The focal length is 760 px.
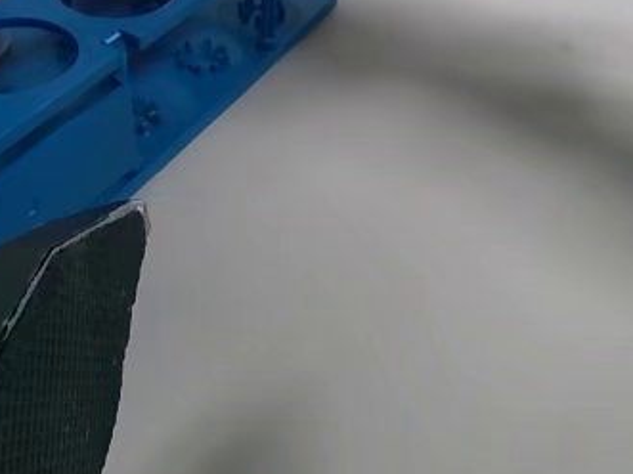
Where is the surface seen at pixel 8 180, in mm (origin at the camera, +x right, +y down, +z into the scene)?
(-66, -12, 164)

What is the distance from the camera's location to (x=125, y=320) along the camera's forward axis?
9.3 centimetres

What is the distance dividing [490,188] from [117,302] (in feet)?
0.485

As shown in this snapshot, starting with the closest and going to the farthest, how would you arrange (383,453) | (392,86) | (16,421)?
(16,421), (383,453), (392,86)

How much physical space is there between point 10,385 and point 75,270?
0.016m

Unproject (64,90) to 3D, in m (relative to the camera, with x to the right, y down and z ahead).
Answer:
(-0.054, -0.032, 0.161)

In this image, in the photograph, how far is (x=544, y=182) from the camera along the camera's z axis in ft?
0.723

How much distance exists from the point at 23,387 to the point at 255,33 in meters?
0.199

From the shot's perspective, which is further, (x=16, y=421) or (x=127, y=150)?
(x=127, y=150)

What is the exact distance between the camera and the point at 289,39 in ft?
0.826

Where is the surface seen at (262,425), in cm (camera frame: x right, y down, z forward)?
(-1.1, 3.9, 16.1)

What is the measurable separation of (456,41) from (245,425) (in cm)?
16.5

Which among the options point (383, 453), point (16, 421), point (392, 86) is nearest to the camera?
point (16, 421)

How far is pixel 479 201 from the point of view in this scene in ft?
0.698

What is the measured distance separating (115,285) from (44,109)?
83 mm

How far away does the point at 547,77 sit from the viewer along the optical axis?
25.7cm

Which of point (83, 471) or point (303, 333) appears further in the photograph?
point (303, 333)

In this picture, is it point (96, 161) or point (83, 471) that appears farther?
point (96, 161)

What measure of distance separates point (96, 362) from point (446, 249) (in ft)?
0.424

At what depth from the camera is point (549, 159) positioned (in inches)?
8.98

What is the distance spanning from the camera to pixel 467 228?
8.08 inches

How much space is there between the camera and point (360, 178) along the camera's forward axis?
0.216 m

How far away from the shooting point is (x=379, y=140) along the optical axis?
227mm
